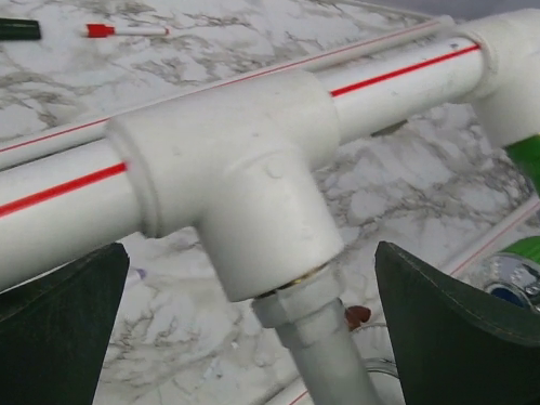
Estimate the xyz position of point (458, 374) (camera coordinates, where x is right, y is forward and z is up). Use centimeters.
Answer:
(3.8, 8.6, -3.5)

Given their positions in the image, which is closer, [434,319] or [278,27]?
[434,319]

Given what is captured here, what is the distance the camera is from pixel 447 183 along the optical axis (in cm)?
71.2

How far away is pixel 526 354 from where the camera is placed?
0.206 ft

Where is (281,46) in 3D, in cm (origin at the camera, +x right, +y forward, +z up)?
(1.8, 65.5, 24.3)

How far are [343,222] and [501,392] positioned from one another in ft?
1.76

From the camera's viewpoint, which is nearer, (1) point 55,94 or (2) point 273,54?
(1) point 55,94

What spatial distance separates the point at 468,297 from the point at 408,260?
1.04 inches

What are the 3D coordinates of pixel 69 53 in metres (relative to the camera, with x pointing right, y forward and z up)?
(-0.245, 0.513, 0.182)

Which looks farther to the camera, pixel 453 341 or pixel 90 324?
pixel 90 324

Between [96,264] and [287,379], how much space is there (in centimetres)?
42.7

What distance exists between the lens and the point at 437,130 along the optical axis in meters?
0.74

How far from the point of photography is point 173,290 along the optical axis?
47.9cm

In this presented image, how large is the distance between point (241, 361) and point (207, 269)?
0.368ft

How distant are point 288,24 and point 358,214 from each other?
0.32 metres

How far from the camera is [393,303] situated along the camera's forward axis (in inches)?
5.14

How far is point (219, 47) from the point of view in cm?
60.6

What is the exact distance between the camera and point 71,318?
0.360 ft

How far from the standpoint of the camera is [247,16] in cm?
64.5

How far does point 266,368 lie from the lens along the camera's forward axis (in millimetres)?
495

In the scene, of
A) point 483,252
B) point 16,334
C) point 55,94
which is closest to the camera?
point 16,334

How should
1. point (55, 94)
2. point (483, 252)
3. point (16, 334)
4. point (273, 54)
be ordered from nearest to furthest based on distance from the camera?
point (16, 334), point (55, 94), point (273, 54), point (483, 252)
